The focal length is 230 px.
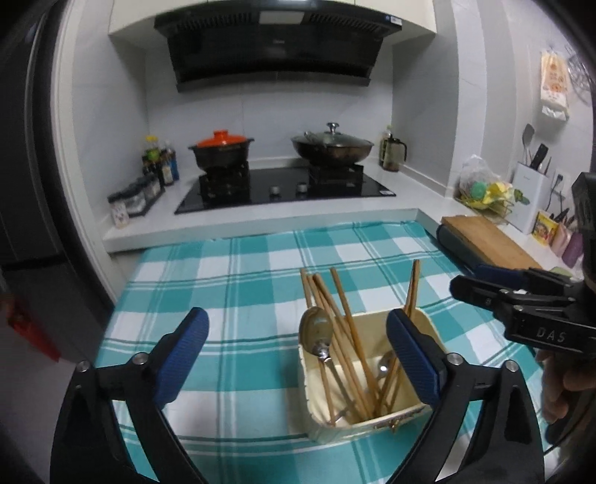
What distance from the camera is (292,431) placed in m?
0.229

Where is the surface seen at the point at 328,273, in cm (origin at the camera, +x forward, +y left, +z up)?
(49.8, -7.1, -5.8)

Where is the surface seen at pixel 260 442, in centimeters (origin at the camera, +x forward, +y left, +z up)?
(21.3, 4.6, -25.2)

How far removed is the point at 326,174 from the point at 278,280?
512mm

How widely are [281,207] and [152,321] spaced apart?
1.508 feet

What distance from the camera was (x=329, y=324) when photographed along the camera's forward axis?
20.4 cm

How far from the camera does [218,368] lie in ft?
1.010

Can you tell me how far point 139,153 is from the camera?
2.518 feet

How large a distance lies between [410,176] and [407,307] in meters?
0.928

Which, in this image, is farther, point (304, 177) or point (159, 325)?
point (304, 177)

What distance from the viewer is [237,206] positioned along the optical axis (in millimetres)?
673

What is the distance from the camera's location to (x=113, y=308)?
0.592 metres

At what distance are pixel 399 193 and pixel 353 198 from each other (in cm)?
20.5

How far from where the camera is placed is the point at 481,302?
113 millimetres

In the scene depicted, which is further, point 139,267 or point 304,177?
point 304,177

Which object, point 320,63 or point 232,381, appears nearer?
point 232,381

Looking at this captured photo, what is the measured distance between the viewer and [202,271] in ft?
1.651

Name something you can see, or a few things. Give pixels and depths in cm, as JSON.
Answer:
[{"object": "orange-lidded pot", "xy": [222, 148], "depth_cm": 69.0}, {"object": "tablecloth", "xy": [241, 282], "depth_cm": 47.5}, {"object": "wooden cutting board", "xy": [487, 242], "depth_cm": 45.1}, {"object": "metal spoon", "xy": [316, 333], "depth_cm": 20.0}, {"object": "wok", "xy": [332, 146], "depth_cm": 69.5}, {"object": "cream utensil holder", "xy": [405, 417], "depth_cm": 16.2}]
